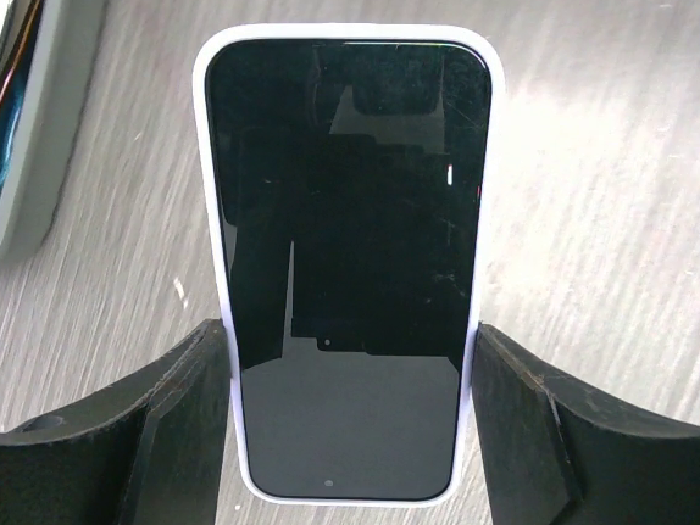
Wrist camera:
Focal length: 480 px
Looking at this photo, what's the depth of the lilac phone case @ x=209, y=162? Reply in plain English. -> Estimated at 123 mm.
is the spot at pixel x=445, y=218 behind the spot at pixel x=161, y=451 depth-wise
Return a boolean. -> True
Please estimate how far the spot at pixel x=109, y=40 lies from the lilac phone case @ x=209, y=162. Reply in plain English. -> I get 279 mm.
Distance of the spot at pixel x=288, y=448 from the lens? Reply in plain English. -> It's 157 mm away.
How much farther from the viewer is the spot at pixel x=109, y=40 than the spot at pixel x=198, y=412? Reply in plain English. -> By about 229 mm.
Figure out whether the spot at pixel x=635, y=177 or the spot at pixel x=285, y=216 is nearer the camera. Reply in plain English. -> It looks like the spot at pixel x=285, y=216 is nearer.
